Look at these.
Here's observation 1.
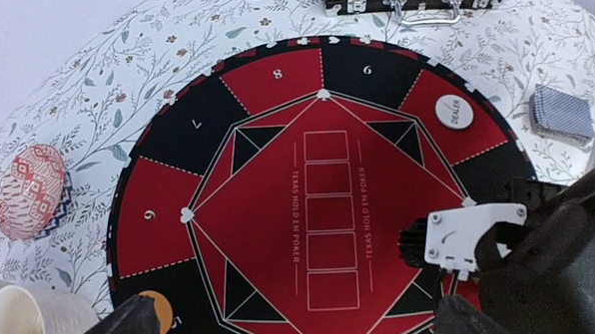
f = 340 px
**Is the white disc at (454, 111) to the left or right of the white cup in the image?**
Right

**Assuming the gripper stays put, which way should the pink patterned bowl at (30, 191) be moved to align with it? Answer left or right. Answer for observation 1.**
Right

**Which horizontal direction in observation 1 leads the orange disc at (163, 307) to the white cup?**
Left

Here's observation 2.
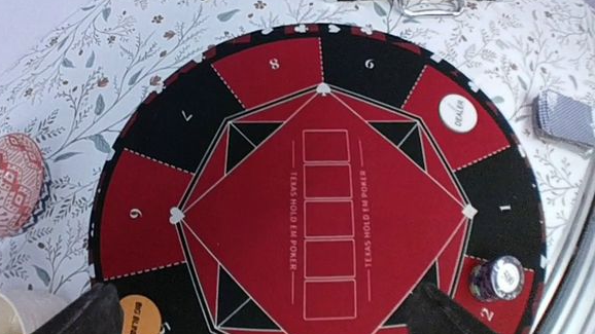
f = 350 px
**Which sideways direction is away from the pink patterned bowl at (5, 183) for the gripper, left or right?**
Right

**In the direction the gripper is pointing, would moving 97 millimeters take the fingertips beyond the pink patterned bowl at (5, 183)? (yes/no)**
No

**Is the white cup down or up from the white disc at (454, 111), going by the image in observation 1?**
Down

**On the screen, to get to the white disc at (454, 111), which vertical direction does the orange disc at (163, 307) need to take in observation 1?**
Up

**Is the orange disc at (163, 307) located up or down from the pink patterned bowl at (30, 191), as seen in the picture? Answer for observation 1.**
Down

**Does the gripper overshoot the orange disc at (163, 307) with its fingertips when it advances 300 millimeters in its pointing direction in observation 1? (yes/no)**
Yes

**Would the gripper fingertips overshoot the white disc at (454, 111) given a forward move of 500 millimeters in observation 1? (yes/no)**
Yes

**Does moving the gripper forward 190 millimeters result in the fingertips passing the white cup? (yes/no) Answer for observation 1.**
Yes

